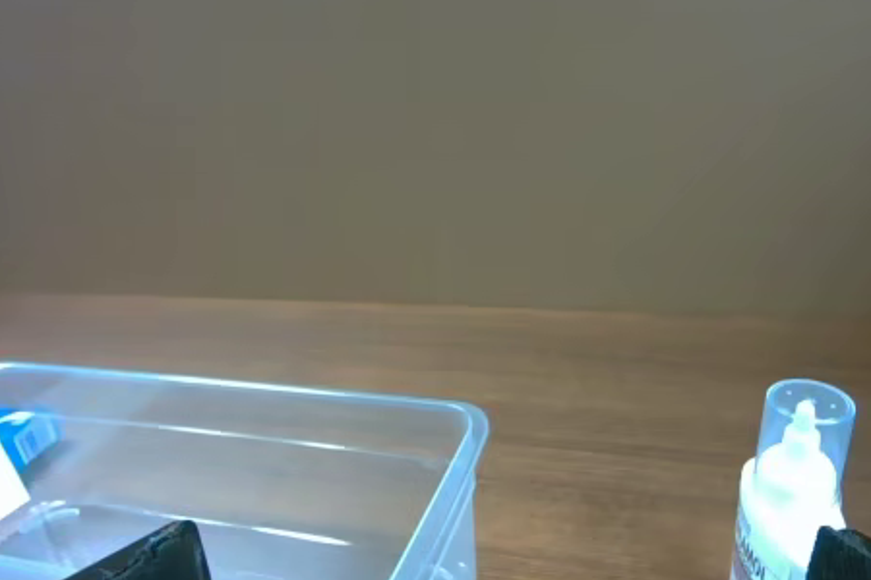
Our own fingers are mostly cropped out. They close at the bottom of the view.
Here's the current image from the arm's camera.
The forward offset of the bottle from the gripper's fingertips along the tool axis is 4.3 in.
Taken left-right from the claw, the bottle is located 3.8 in to the right.
